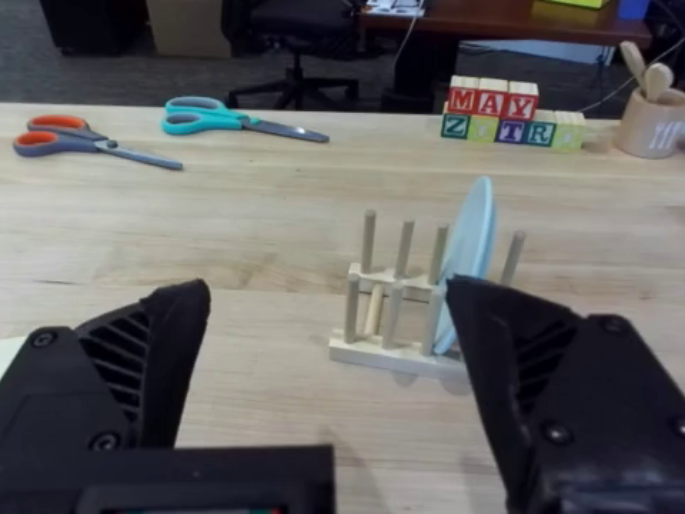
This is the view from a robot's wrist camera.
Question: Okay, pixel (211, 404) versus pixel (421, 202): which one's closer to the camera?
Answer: pixel (211, 404)

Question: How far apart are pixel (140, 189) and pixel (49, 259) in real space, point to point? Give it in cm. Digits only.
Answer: 11.5

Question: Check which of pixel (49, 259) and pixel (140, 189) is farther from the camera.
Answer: pixel (140, 189)

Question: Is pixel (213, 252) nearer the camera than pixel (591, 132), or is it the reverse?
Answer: pixel (213, 252)

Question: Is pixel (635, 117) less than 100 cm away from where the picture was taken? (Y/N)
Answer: Y.

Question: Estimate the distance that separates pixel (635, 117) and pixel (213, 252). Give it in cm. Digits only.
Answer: 45.8

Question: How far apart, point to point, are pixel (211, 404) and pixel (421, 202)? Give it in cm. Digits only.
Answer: 27.6

